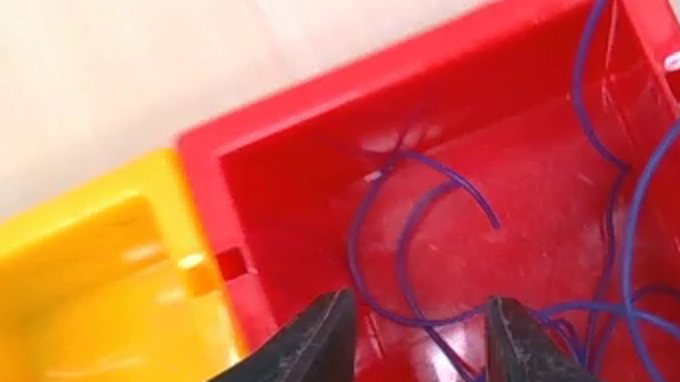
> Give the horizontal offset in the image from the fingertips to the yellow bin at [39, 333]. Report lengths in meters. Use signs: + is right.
-0.139
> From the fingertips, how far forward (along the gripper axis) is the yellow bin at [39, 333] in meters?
0.062
